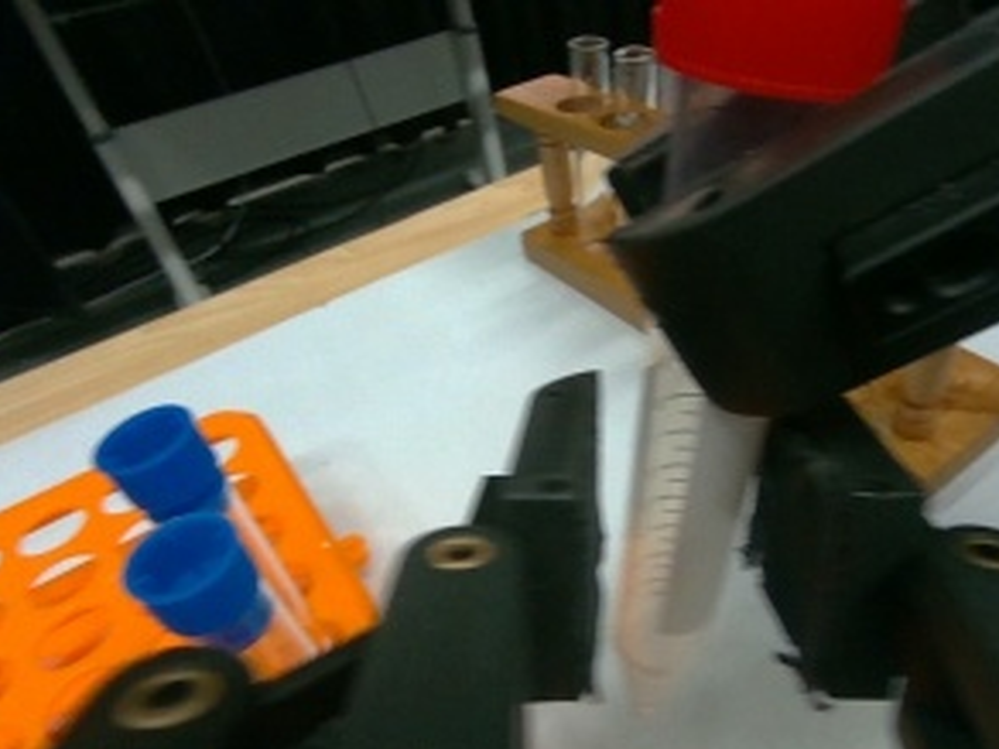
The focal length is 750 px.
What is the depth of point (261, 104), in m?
1.504
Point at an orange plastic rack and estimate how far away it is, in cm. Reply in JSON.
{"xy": [15, 620], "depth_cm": 18.8}
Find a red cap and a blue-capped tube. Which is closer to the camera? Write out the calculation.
Red cap: at (795, 49), depth ≈ 5.9 cm
Blue-capped tube: at (193, 579), depth ≈ 10.7 cm
Depths: 5.9 < 10.7
Closer to the camera: red cap
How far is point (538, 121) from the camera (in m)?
0.320
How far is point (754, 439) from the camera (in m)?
0.097
